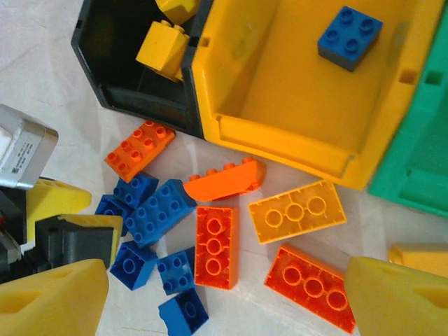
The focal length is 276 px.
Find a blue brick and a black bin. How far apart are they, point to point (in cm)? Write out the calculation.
Blue brick: pixel (350, 38), depth ~ 18.9 cm
Black bin: pixel (87, 66), depth ~ 23.2 cm
Difference in the image plane ~ 20.3 cm
Depth difference = 23.2 - 18.9 = 4.3 cm
Straight-line distance = sqrt(difference in the image plane**2 + depth difference**2) = sqrt(20.3**2 + 4.3**2) = 20.8 cm
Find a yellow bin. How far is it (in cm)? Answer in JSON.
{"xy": [280, 91], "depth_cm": 22.8}
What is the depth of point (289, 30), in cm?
22.9
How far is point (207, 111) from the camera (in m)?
0.195
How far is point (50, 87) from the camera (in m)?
0.347
